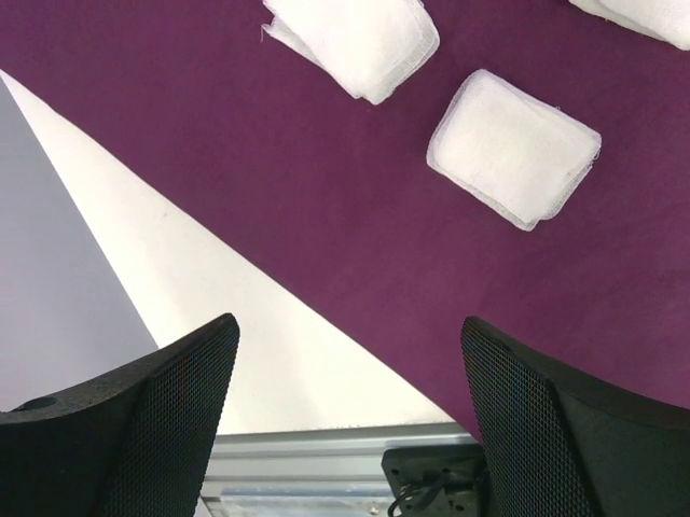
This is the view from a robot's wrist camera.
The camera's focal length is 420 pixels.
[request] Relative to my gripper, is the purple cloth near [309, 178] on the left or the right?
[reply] Left.
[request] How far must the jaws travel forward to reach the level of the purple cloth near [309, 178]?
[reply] 11.6 cm.
